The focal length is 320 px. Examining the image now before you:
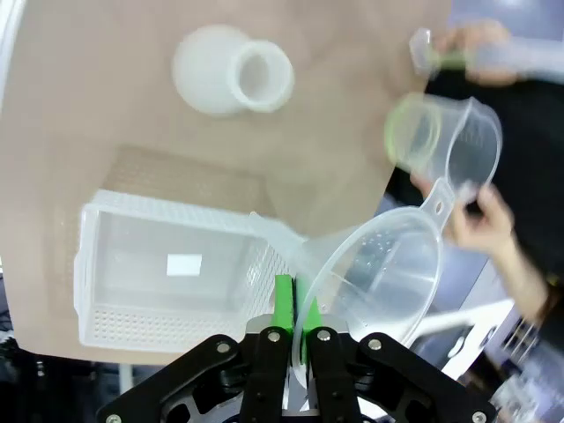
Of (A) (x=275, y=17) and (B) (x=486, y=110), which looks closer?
(A) (x=275, y=17)

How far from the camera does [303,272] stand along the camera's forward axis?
136 millimetres

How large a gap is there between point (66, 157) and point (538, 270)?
664 mm

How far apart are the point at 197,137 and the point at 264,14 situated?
17.6 centimetres

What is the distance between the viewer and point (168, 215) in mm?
338

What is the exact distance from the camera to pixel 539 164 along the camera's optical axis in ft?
1.070

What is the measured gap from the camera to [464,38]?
0.327 meters

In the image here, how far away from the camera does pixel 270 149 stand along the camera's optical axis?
1.391ft

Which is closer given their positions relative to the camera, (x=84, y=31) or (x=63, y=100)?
(x=84, y=31)

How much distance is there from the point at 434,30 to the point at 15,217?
700mm

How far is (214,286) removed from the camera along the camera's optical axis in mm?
486

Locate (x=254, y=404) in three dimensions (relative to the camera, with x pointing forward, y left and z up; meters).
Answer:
(0.073, 0.008, -0.049)

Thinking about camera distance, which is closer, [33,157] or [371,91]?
[33,157]

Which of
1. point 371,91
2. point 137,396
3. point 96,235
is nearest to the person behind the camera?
point 137,396

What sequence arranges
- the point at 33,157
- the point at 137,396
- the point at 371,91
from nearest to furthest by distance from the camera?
the point at 137,396
the point at 33,157
the point at 371,91

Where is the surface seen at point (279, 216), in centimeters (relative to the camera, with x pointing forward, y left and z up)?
(47.8, 0.7, 0.0)

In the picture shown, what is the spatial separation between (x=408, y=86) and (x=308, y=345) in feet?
1.599

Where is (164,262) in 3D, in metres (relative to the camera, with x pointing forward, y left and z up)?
(0.431, 0.173, -0.066)

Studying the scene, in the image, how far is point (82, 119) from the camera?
308 millimetres

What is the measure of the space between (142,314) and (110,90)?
0.329 meters

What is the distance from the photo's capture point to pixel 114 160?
34.6 centimetres

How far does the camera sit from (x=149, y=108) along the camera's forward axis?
33.7cm

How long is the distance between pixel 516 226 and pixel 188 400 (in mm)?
464
